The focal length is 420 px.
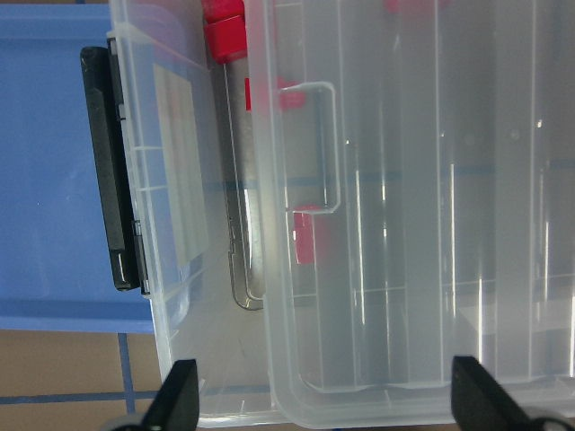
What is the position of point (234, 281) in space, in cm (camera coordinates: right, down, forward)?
(-6.0, 7.0, 45.6)

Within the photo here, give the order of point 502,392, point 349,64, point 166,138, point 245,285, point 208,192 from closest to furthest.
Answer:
point 502,392 → point 166,138 → point 208,192 → point 349,64 → point 245,285

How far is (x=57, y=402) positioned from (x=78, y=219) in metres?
0.22

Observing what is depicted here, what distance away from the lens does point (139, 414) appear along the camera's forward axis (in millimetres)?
474

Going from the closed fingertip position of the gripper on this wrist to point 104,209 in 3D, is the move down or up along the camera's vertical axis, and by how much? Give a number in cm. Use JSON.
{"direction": "up", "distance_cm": 6.3}

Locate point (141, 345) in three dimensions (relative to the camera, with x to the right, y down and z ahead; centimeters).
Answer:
(-16.7, 14.4, 47.0)

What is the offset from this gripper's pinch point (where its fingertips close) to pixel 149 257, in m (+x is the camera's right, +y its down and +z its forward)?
(-0.109, -0.030, 0.126)

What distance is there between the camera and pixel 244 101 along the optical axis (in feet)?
1.41

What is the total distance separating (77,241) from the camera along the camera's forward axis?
45.5cm

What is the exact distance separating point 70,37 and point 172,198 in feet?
0.81

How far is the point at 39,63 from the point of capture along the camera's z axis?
0.43m

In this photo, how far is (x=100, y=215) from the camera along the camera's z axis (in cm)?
45.0

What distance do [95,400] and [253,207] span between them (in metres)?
0.29

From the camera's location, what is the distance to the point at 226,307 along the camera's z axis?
44.2cm

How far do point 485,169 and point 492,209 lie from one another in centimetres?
4.4

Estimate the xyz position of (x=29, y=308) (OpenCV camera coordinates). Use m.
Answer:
(-0.288, 0.101, 0.459)

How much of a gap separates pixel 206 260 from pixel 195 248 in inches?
1.24

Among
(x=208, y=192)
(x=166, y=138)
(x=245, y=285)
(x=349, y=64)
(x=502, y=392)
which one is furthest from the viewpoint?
(x=245, y=285)

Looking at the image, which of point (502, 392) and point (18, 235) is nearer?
point (502, 392)

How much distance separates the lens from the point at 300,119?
0.43m

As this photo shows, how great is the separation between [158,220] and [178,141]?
73mm

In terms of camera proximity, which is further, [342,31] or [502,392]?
[342,31]

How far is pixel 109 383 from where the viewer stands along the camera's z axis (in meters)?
0.48

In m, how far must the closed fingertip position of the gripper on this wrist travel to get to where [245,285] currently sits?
0.30

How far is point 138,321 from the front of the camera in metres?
0.44

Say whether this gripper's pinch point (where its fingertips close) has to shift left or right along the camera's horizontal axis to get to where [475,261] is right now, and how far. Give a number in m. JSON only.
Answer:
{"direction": "right", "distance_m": 0.187}
